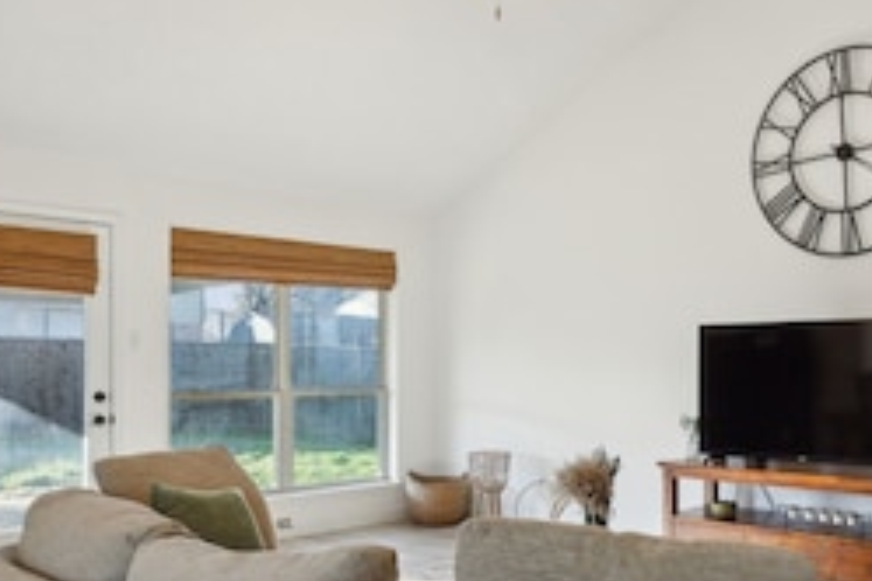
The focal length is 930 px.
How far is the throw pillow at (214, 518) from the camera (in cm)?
273.8
